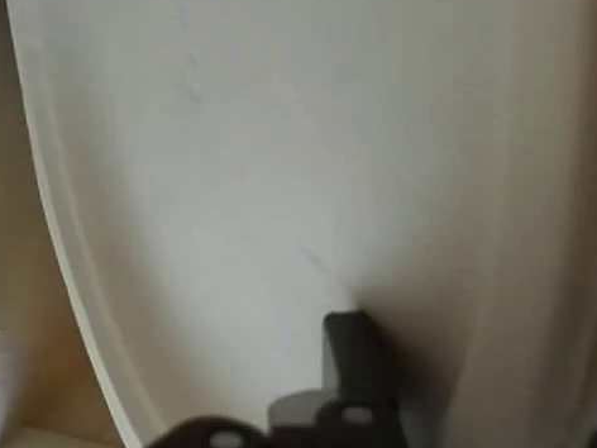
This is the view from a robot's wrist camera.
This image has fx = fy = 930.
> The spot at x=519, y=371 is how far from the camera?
11.0 centimetres, roughly.
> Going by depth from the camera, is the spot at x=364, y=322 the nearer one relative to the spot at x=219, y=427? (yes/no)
no
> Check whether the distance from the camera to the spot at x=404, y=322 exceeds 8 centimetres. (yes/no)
yes
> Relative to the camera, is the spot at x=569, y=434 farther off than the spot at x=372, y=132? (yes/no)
no
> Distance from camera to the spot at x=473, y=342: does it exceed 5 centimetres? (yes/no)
yes
